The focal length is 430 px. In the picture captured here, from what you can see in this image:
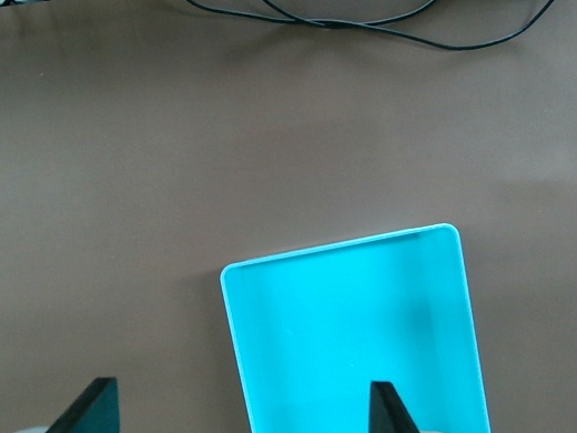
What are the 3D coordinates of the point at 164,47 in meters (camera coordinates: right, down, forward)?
(-0.149, -0.203, 0.519)

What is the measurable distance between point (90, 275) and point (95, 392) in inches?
16.98

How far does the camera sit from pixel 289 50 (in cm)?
52.1

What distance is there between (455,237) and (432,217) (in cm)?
10.4

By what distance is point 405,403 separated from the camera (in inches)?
20.58

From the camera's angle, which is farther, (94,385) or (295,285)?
(295,285)

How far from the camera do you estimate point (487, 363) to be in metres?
0.527

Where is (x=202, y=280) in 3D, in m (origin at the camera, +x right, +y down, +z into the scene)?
(-0.106, 0.079, 0.523)

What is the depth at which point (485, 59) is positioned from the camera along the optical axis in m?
0.524

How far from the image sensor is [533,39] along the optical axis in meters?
0.524

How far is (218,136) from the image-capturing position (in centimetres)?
52.1

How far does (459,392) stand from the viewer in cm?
47.6

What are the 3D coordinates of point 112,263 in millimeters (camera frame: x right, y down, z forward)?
(-218, 58, 522)

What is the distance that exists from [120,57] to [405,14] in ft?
1.132

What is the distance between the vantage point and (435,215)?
20.67 inches

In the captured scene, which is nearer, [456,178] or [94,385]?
[94,385]

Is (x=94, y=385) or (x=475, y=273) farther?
(x=475, y=273)

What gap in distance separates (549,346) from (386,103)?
0.360 meters

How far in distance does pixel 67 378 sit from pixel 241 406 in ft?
0.733

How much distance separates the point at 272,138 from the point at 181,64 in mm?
141

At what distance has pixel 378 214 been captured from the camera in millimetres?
524
